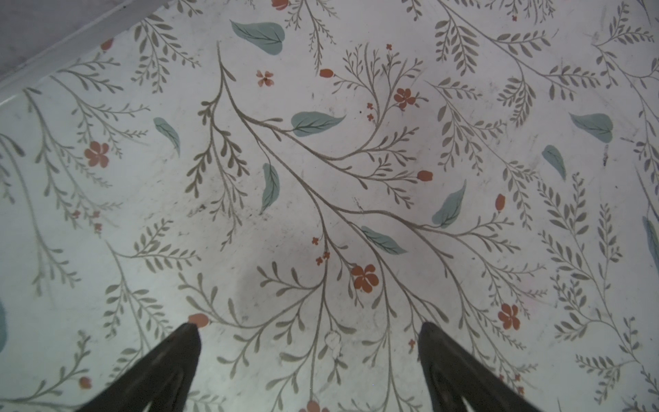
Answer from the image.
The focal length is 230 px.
Input: How far back from the lens is the surface at (577, 19) (cm)? Leave out the unit.
Output: 16
Input: Can you tell how far the surface at (421, 287) is from the camera (cm)? Leave out the unit.
Output: 13
Input: Distance of the surface at (187, 352) from camera < 18 centimetres?
Output: Yep
Input: the camera and the surface at (524, 243) less than 30 centimetres apart?
Output: Yep
Input: Tell me the distance from the viewpoint to the surface at (95, 232). [cm] Leave out the unit.
Output: 12
Input: Give me the range from the camera to the surface at (560, 382). [cm] Leave out the unit.
Output: 13
Input: How far off is the surface at (374, 311) from whoever took this picture (cm)? Leave out the unit.
Output: 13
Input: how far the surface at (187, 352) from the surface at (524, 243)
[cm] Leave out the unit.
Output: 18
